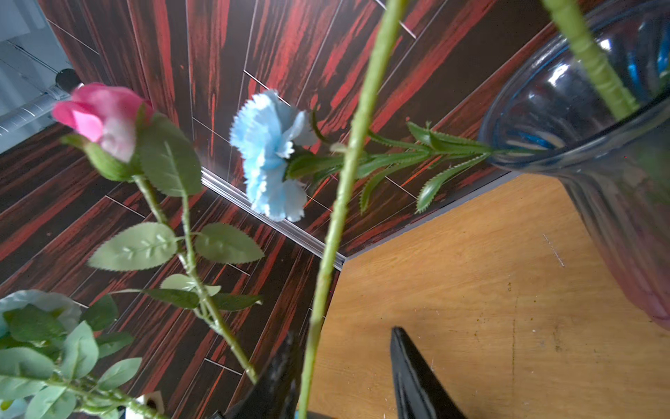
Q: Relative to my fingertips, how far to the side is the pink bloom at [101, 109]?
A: Just about 15cm to the left.
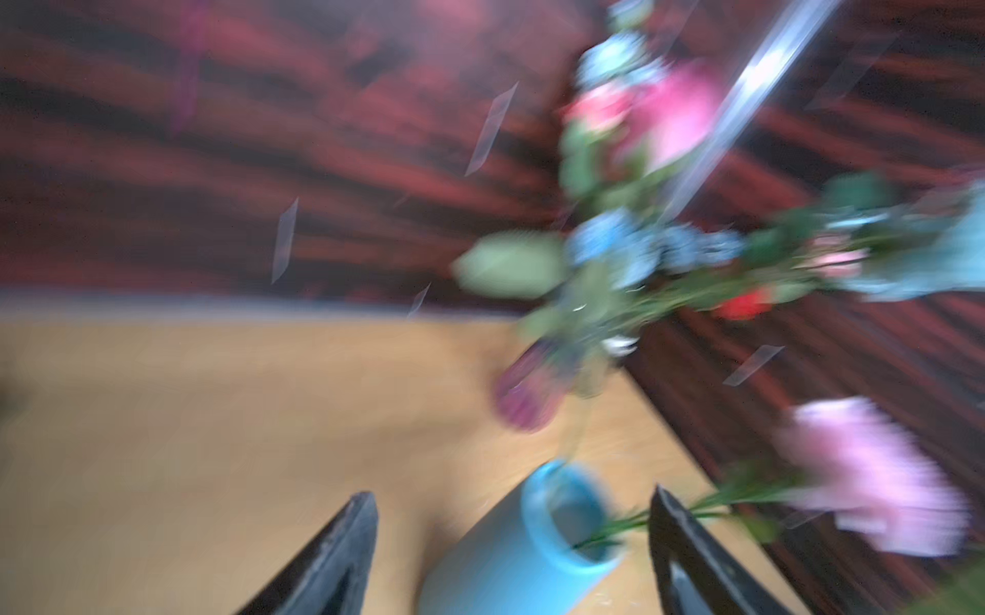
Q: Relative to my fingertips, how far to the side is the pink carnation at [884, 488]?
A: Just about 17cm to the right.
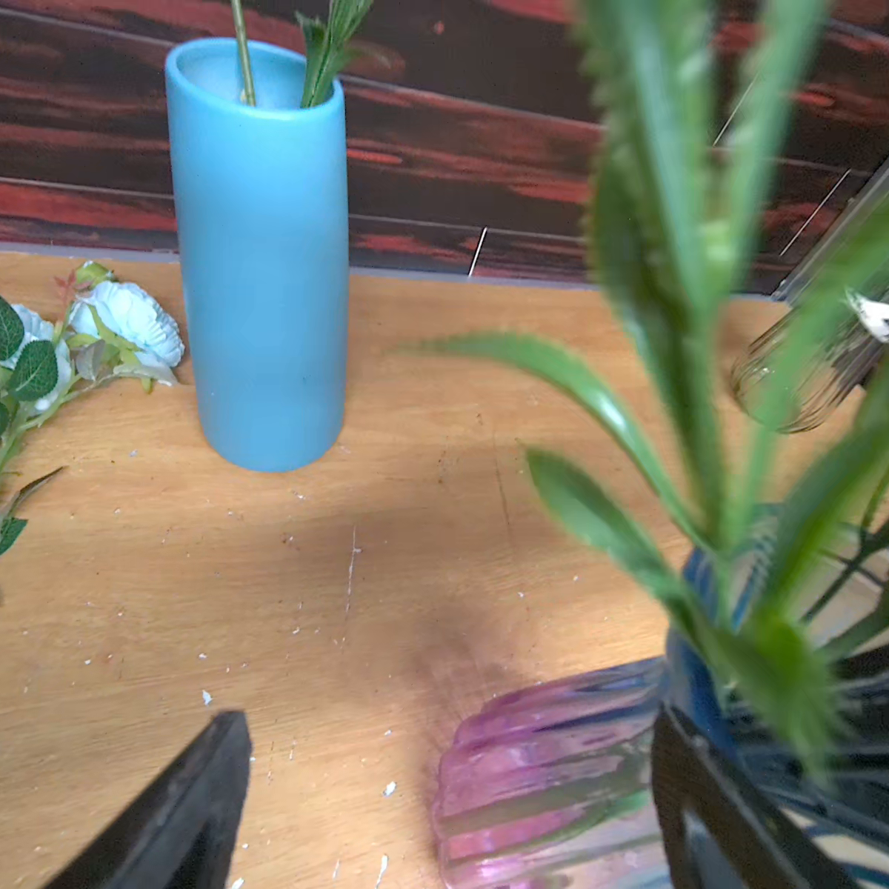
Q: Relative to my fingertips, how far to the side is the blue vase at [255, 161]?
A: Just about 8cm to the left.
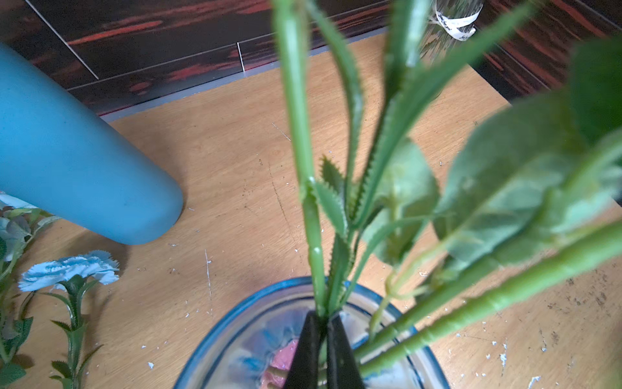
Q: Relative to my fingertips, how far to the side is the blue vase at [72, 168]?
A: Just about 20cm to the left.
